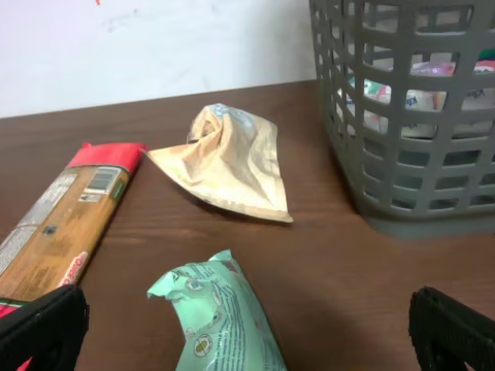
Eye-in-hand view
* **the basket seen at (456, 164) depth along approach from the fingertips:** 15.3 cm
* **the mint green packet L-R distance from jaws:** Left 2.7 cm
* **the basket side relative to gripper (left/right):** Right
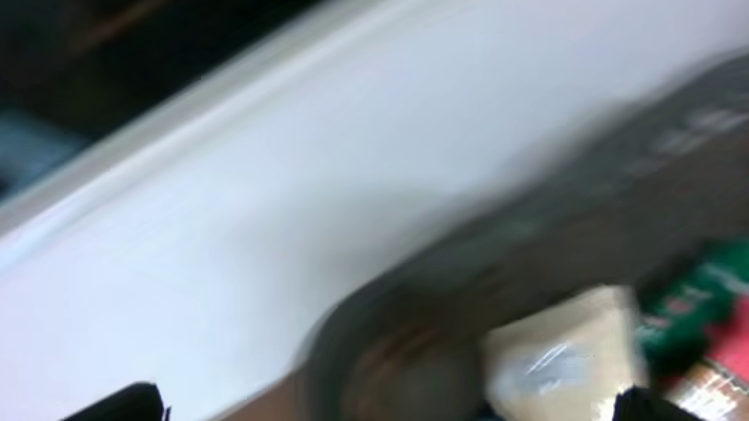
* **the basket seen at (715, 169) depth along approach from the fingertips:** 31.8 cm
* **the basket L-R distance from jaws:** Right 28.5 cm
